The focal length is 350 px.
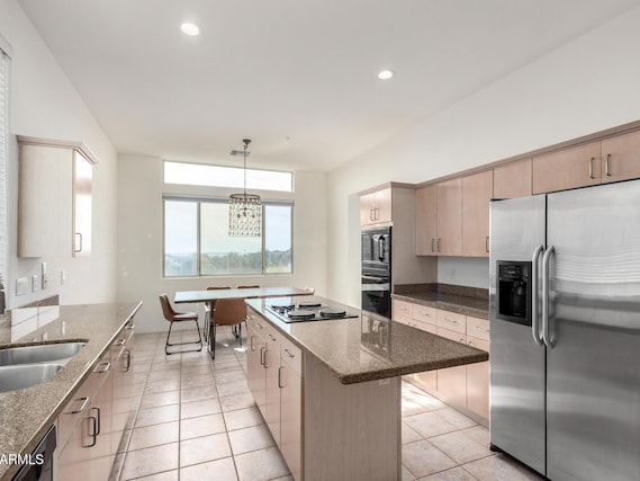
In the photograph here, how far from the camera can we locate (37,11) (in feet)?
7.85

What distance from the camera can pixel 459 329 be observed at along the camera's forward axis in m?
3.03

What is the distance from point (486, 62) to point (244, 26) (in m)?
1.99

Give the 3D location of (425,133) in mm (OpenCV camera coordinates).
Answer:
(1277, -1289, 4223)

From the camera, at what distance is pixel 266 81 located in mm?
3314

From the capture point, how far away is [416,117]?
4.22m

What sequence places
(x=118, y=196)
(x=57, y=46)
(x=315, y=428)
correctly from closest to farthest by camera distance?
1. (x=315, y=428)
2. (x=57, y=46)
3. (x=118, y=196)

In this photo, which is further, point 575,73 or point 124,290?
point 124,290

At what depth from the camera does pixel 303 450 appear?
6.09ft

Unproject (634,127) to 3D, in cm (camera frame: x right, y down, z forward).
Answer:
(189, -67, 208)

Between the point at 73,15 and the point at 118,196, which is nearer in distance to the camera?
the point at 73,15

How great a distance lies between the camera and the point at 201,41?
105 inches

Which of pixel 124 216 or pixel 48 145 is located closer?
pixel 48 145

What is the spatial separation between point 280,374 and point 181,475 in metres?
0.88

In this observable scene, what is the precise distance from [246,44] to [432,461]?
10.8 ft

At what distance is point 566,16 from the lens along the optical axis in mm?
2360

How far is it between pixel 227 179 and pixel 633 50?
18.6 feet

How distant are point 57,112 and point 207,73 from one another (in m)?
1.30

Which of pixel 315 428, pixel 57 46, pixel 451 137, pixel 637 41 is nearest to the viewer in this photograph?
pixel 315 428

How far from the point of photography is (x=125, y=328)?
242cm

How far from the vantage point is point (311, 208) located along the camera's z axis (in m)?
7.01

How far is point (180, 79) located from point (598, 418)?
393 centimetres

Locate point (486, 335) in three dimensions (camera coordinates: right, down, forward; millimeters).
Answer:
(1317, 745, 2764)
